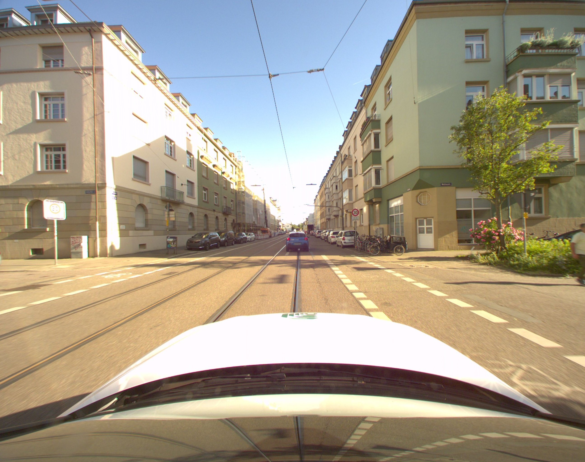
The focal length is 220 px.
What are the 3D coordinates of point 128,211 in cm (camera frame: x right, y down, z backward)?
(-1214, -132, -1581)

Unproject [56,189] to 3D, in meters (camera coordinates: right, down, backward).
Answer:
(-15.43, -2.56, -14.09)

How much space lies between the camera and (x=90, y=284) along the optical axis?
678cm

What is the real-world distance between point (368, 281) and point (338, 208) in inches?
1462

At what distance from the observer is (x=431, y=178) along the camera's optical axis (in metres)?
13.7

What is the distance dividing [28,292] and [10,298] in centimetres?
44

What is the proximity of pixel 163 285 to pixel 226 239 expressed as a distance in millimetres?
19571

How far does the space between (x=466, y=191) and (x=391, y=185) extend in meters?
5.36

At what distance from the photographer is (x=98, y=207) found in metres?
14.0

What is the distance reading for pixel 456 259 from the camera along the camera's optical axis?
1011cm

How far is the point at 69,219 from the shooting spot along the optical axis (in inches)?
549

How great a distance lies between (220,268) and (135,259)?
770 centimetres

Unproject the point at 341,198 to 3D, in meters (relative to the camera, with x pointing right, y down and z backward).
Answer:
(8.11, -5.46, -39.32)

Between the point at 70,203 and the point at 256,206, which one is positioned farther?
the point at 256,206

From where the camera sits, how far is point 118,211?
14923 mm

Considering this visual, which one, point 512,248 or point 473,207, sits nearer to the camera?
point 512,248

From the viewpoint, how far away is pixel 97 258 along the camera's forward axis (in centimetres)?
1357

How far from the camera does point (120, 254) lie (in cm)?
1504

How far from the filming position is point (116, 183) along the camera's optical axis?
1485 cm

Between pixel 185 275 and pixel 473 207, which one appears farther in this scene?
pixel 473 207

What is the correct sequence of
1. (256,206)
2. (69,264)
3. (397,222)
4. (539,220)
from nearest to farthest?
(69,264) → (539,220) → (397,222) → (256,206)

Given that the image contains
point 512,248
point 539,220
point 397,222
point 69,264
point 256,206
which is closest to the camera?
point 512,248

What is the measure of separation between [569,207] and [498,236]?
8579 millimetres
